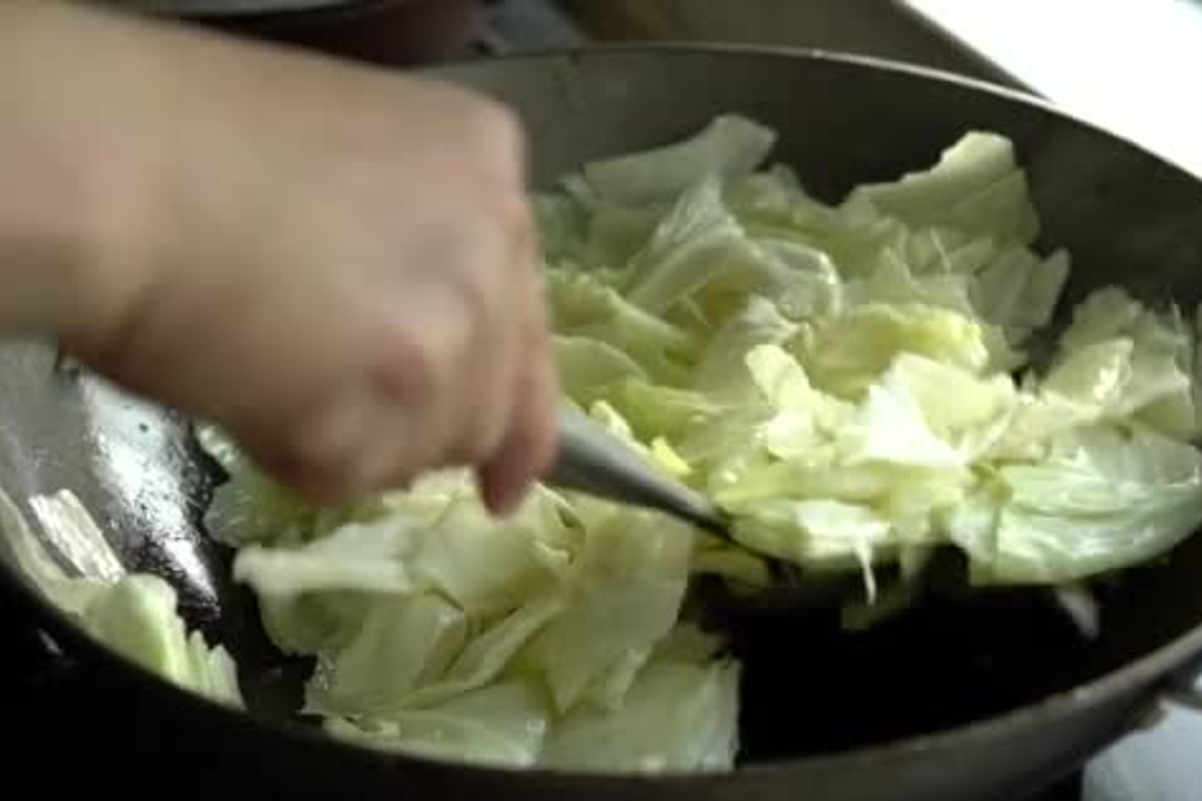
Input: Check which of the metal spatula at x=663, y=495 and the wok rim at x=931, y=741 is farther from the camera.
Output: The metal spatula is the farther one.
